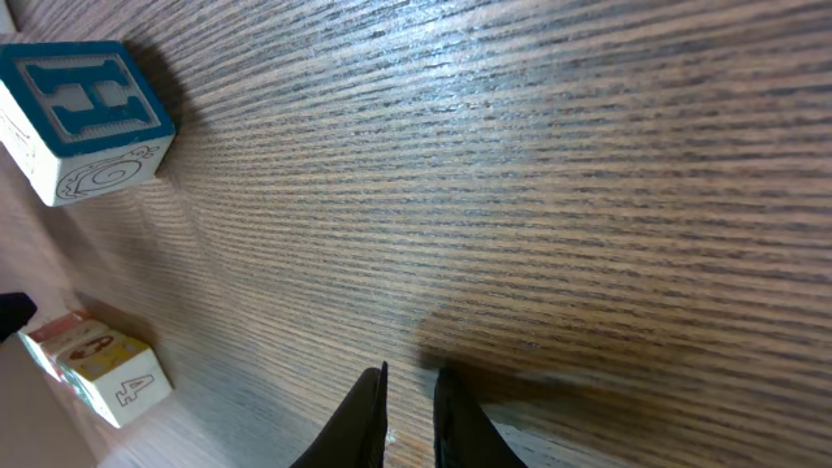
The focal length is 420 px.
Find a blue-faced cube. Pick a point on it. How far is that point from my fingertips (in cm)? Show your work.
Where the fingertips would meet: at (411, 387), depth ≈ 9.5 cm
Blue-faced cube: at (87, 130), depth ≈ 10.2 cm
Forward = object depth - fingertip depth = 10.2 - 9.5 = 0.7 cm
Right of the fingertips ≈ -7.9 cm
Down from the fingertips ≈ -6.0 cm
Straight-line distance = √(forward² + right² + down²) = √(0.7² + (-7.9)² + (-6.0)²) = 9.9 cm
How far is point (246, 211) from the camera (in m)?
0.114
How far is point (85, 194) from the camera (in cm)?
11.8
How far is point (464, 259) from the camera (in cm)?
7.9
